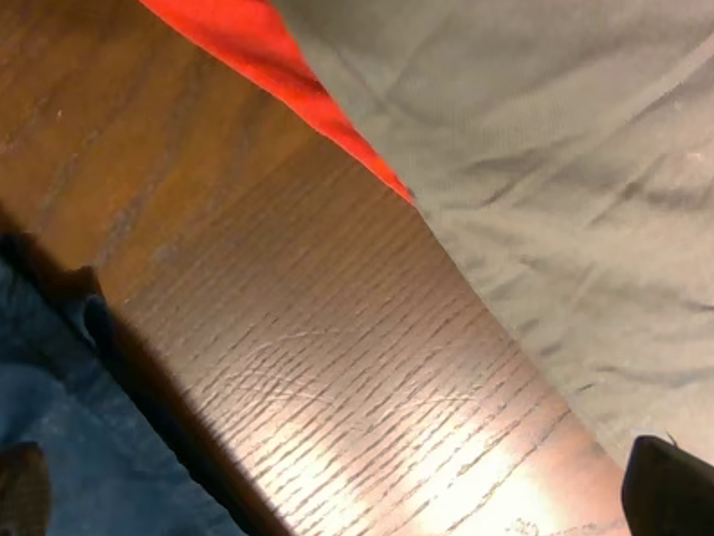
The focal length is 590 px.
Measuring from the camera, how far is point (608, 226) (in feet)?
0.69

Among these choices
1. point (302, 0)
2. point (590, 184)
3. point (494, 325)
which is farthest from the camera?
point (494, 325)

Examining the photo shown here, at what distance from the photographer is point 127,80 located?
0.19 m

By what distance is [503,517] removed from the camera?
0.25 metres

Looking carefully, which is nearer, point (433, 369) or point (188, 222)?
point (188, 222)

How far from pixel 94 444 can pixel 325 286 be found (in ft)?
0.36

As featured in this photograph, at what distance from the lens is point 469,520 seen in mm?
248

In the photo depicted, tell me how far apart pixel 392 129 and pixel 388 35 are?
29 millimetres

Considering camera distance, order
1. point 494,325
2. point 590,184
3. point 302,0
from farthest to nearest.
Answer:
point 494,325 → point 590,184 → point 302,0

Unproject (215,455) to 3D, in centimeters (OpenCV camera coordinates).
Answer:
(-5.6, 7.4, 22.8)

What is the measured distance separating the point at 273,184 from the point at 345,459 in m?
0.11

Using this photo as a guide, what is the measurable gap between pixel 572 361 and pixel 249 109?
15.4cm

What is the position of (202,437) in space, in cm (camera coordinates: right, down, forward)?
(-6.0, 6.6, 22.6)

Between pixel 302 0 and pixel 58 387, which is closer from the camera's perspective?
pixel 302 0

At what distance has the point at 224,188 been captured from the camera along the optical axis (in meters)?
0.20

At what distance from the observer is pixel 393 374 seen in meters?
0.23

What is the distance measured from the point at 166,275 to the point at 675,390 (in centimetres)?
20.1

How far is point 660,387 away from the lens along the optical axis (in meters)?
0.23

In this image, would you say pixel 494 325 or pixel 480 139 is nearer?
pixel 480 139

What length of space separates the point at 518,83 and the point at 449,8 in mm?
33

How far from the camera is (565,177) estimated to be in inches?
8.01

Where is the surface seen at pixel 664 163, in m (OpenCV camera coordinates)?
(0.105, -0.036, 0.204)

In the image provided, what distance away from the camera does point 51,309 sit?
207 millimetres
